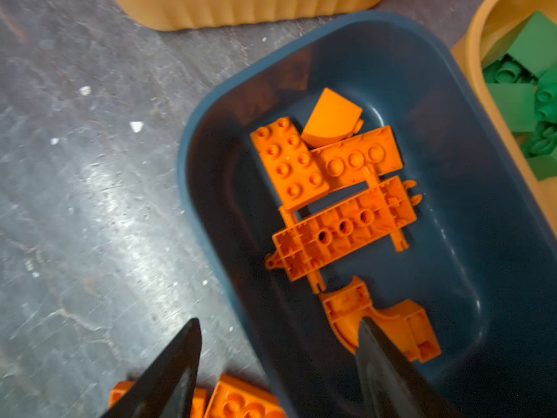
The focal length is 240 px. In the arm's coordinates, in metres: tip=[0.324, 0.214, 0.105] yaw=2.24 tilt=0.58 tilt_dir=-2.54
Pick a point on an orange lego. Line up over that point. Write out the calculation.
Orange lego: pixel (299, 183)
Spot straight below the gripper: (271, 285)
Error right in the image ~ 0.017 m
Error up in the image ~ 0.067 m
Image right, in the arm's axes = (cos(yaw), sin(yaw)) = (cos(2.24), sin(2.24)) = (-0.620, 0.784)
Image up, in the arm's axes = (-sin(yaw), cos(yaw)) = (-0.784, -0.620)
Move = error right * image right + error up * image up = 0.017 * (-0.620, 0.784) + 0.067 * (-0.784, -0.620) = (-0.063, -0.028) m
New position = tip + move = (0.324, 0.214) + (-0.063, -0.028) = (0.261, 0.186) m
Length of the move = sqrt((-0.063)**2 + (-0.028)**2) = 0.069 m
Lined up before moving (within 0.02 m)? 0.069 >= 0.02, so no
